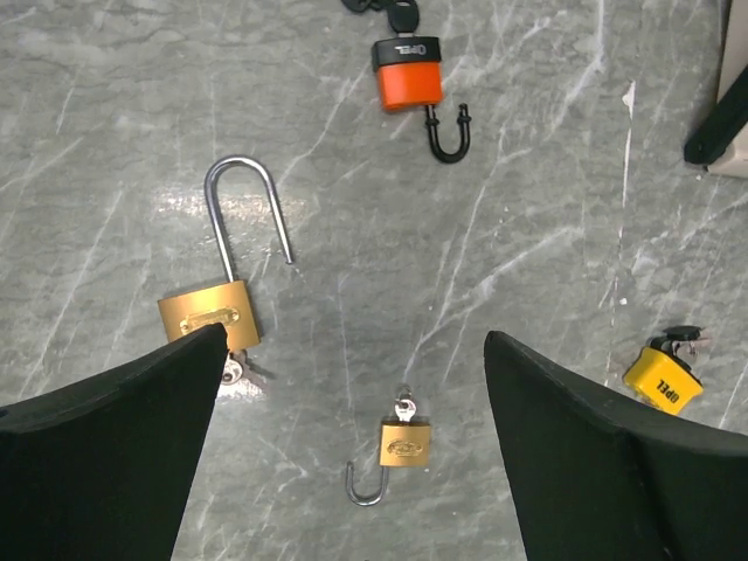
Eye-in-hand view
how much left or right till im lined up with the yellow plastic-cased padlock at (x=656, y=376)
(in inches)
right by 8.9 inches
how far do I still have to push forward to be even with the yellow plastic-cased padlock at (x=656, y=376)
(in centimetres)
approximately 9.1 centimetres
